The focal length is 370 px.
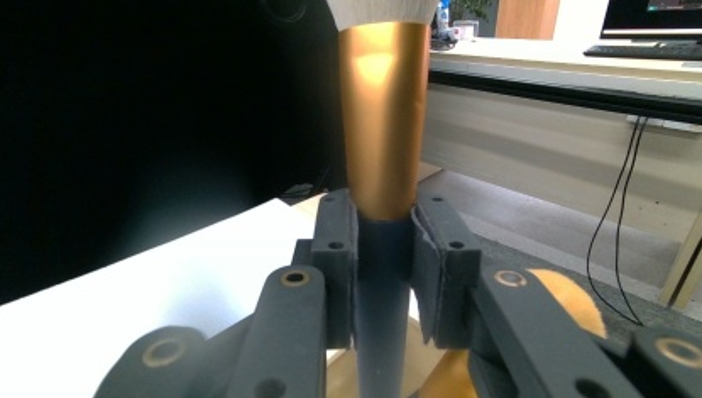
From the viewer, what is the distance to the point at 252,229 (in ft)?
1.669

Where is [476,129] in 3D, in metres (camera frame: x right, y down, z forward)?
(0.496, -0.275, 1.456)

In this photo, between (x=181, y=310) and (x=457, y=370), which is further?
(x=181, y=310)

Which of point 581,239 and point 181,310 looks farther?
point 581,239

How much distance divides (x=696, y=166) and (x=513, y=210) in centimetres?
72.7

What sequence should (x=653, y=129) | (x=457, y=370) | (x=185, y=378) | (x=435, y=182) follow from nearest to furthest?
(x=185, y=378) < (x=457, y=370) < (x=653, y=129) < (x=435, y=182)

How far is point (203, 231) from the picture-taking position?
1.687ft

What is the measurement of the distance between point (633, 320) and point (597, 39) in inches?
41.77

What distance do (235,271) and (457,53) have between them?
128.5 centimetres

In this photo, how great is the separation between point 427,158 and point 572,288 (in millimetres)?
1598

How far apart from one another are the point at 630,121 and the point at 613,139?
0.230 feet

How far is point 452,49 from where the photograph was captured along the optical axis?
4.850 feet

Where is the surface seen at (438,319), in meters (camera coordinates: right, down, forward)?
(0.018, 0.025, 0.077)

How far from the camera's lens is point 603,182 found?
3.846 feet

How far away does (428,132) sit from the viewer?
5.402 ft

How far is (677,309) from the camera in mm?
1173

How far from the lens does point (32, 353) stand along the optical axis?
344 millimetres

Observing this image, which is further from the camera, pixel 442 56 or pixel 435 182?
pixel 435 182

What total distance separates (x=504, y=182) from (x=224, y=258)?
124.9cm

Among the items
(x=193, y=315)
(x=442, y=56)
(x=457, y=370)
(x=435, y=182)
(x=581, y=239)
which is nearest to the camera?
(x=457, y=370)

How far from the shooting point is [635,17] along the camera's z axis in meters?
1.270

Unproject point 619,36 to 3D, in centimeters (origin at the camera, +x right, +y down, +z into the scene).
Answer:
(97.2, -58.7, 132.1)

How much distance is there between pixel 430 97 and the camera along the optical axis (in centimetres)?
156.5
